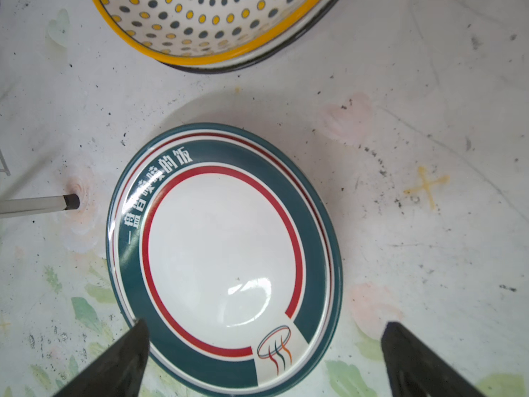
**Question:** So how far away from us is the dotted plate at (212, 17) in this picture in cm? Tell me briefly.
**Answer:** The camera is 15.7 centimetres from the dotted plate at (212, 17).

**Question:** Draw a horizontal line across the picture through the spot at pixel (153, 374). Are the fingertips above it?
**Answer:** Yes.

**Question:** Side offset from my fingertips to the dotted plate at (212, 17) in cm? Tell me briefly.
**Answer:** For the dotted plate at (212, 17): 3.3 centimetres to the left.

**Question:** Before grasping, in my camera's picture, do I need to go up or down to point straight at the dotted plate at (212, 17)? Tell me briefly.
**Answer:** Up, in the image.

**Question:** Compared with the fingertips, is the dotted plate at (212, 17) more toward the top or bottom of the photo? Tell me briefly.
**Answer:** The dotted plate at (212, 17) is nearer the top of the photo than the fingertips.

